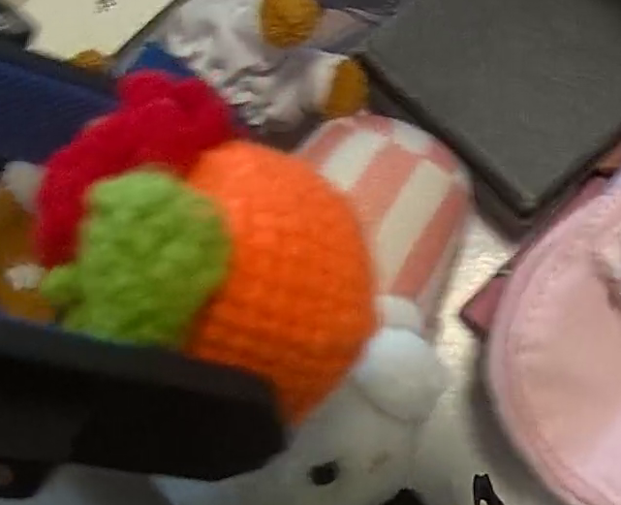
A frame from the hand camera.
### Please identify which of the point at (463, 73) and the point at (49, 15) is nearest the camera.
point at (463, 73)

### Please identify which of the point at (568, 189) and the point at (109, 285) is nearest the camera.
point at (109, 285)

### Please identify which of the point at (473, 42) and the point at (515, 360) is nearest the camera.
point at (515, 360)

